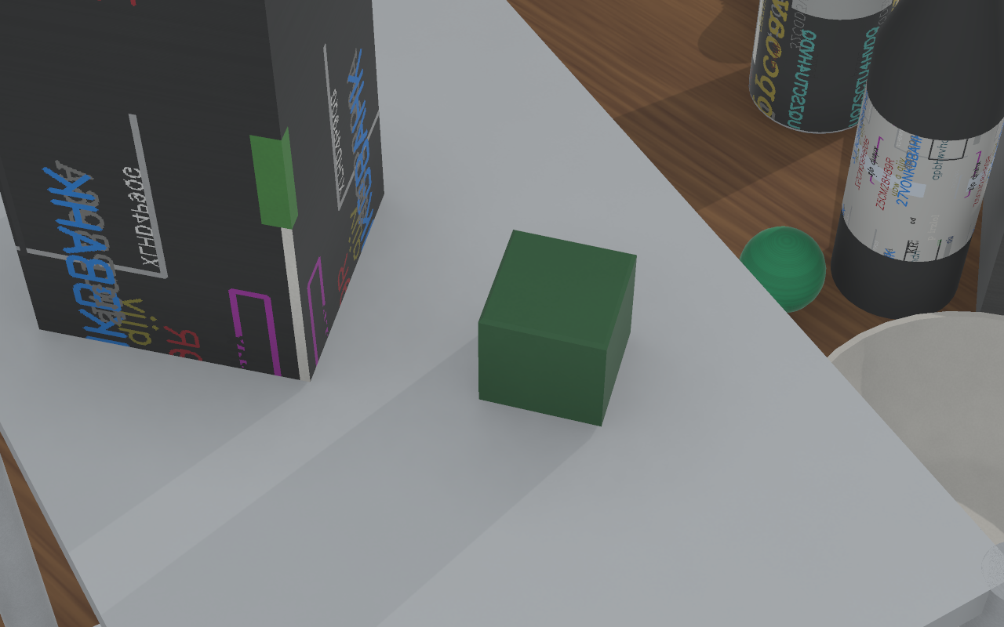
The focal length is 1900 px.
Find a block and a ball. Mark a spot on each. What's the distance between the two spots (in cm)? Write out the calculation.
Block: at (555, 327), depth ≈ 46.7 cm
Ball: at (786, 266), depth ≈ 85.0 cm
Offset in the image plane ≈ 11.6 cm
Depth offset = 85.0 - 46.7 = 38.3 cm
Straight-line distance = sqrt(offset in the image plane^2 + depth offset^2) = sqrt(11.6^2 + 38.3^2) = 40.0 cm
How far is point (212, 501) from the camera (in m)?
0.473
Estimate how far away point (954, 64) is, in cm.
76.4
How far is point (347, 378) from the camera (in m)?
0.499
